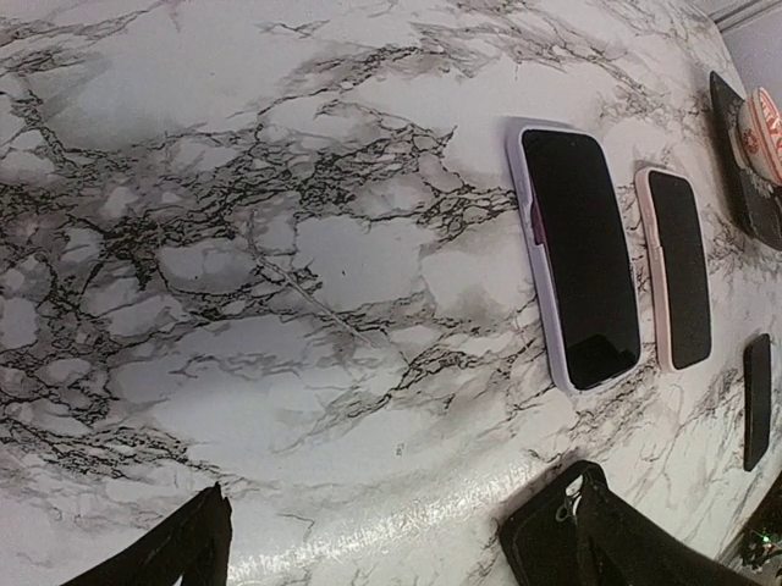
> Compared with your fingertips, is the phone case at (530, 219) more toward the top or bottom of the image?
The phone case at (530, 219) is nearer the top of the image than the fingertips.
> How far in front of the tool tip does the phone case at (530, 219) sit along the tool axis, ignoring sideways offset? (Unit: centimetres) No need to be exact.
14 centimetres more.
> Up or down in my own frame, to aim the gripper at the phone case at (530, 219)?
It's up.
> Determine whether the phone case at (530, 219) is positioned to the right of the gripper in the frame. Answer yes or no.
Yes
